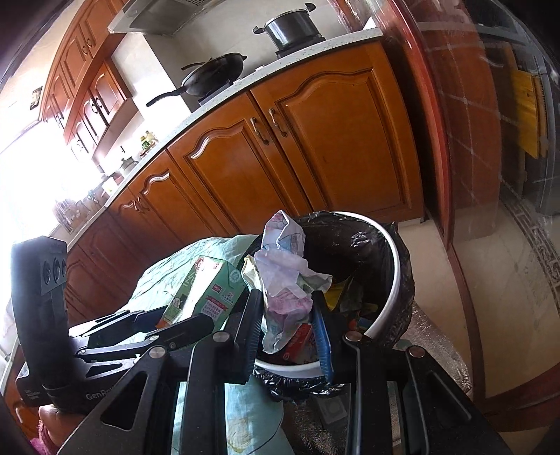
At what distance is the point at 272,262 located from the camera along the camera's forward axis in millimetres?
131

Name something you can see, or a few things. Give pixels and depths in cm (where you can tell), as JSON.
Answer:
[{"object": "green milk carton", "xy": [203, 287], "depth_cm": 15.6}, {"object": "white bin", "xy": [392, 280]}]

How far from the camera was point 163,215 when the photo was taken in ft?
3.570

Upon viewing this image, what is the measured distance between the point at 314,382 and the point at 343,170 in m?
0.703

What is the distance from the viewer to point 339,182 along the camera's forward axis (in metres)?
0.762

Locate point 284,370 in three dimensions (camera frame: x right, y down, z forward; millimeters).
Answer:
(0, 106, 154)

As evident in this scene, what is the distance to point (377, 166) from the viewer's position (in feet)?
2.232

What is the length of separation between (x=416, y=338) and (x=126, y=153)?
7.557 feet

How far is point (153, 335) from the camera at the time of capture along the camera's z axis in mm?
108

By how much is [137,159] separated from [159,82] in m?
0.875

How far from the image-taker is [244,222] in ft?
3.291

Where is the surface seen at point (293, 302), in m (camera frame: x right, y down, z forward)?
(0.005, 0.032, 0.109)

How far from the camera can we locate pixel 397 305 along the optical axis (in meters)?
0.151

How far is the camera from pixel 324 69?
489mm

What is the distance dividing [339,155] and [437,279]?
0.557 m

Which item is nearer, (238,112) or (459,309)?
(459,309)

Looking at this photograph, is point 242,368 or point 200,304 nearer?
point 242,368
